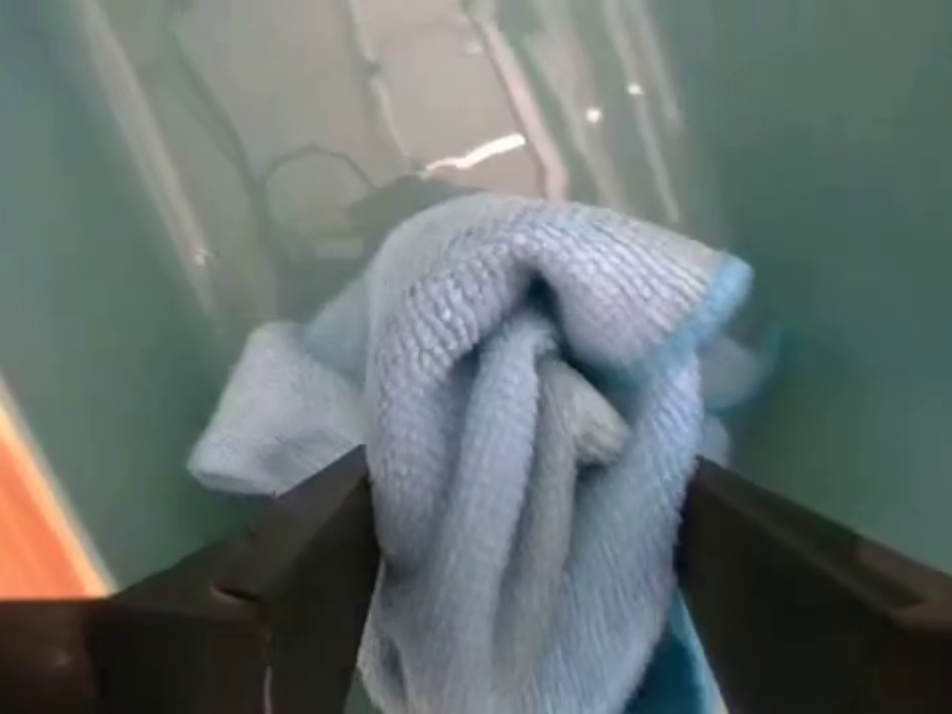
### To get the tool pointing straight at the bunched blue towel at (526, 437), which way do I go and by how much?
Left 0.1 in / up 0.6 in

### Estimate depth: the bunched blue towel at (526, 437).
Around 3.4 in

